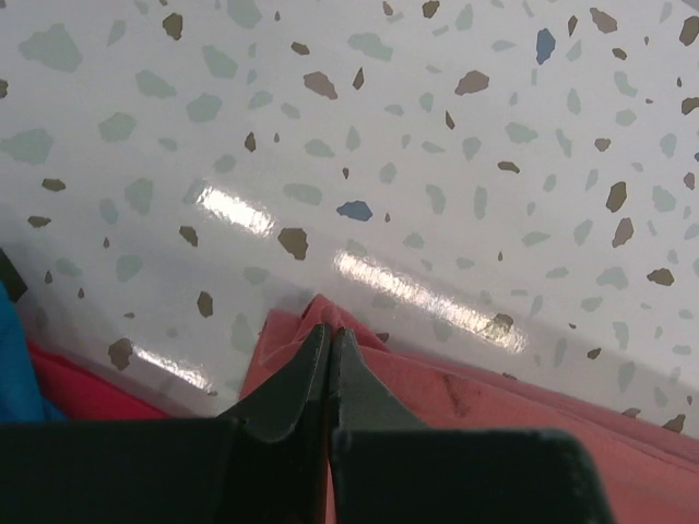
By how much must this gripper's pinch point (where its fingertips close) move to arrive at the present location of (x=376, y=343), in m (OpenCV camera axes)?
(0.019, 0.019, 0.092)

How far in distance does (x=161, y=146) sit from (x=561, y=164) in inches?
9.14

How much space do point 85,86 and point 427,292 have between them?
0.214 m

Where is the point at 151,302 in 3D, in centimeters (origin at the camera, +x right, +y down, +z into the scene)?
(-10.9, 2.0, 22.5)

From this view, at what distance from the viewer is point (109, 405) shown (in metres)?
0.195

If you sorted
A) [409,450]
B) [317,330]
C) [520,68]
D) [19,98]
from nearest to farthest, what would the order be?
[409,450], [317,330], [19,98], [520,68]

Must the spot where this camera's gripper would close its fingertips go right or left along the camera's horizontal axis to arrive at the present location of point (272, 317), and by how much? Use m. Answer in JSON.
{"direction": "left", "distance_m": 0.038}

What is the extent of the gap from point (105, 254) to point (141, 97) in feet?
0.279

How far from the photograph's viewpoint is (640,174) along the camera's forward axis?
267mm

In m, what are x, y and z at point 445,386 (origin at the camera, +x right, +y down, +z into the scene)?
(0.049, 0.067, 0.234)

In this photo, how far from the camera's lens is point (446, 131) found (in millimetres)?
248

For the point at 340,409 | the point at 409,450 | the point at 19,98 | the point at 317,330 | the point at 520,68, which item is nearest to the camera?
the point at 409,450

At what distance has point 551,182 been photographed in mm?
258

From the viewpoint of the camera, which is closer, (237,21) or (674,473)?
(237,21)

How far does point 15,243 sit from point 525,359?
0.946ft

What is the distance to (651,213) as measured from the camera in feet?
0.882

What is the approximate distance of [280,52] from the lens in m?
0.233

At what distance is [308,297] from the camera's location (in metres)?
0.237

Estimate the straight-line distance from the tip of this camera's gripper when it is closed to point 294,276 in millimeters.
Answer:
94

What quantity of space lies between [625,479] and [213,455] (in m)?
0.307

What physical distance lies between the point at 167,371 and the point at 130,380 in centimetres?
1.9

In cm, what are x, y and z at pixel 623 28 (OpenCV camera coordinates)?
(16.7, -14.8, 26.3)

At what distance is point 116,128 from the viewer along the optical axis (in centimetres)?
22.1

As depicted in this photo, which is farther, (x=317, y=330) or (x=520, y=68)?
(x=520, y=68)

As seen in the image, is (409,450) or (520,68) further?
(520,68)

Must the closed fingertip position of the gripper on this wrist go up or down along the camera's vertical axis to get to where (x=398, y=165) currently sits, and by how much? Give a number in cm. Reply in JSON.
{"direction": "up", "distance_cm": 8.2}

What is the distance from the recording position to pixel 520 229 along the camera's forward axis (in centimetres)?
25.6
